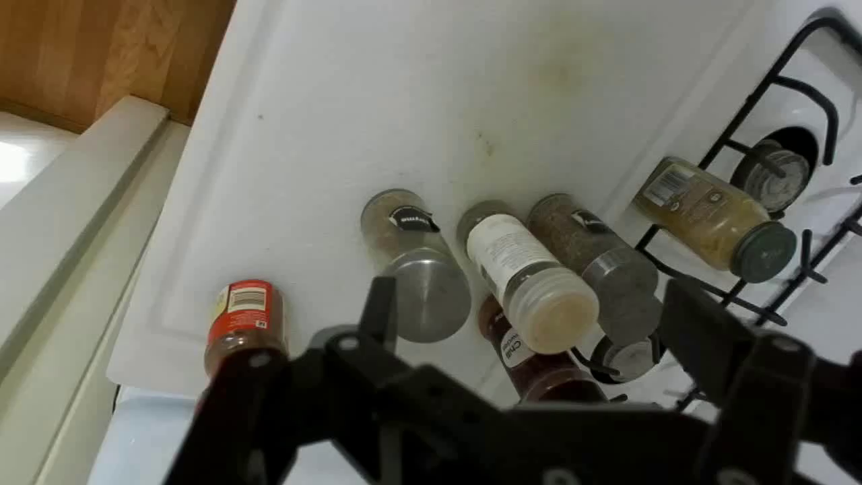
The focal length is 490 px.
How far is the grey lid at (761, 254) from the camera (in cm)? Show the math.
True span ≈ 4.1 cm
Edge pixels: (743, 279), (783, 226)
Span in pixels = √((783 - 743)² + (279 - 226)²) = 66 px
Depth = focal length × true span / span in pixels = 490 × 4.1 / 66 = 30.4 cm
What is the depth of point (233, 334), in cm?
26.4
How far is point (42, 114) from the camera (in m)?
1.049
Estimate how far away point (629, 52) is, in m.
0.302
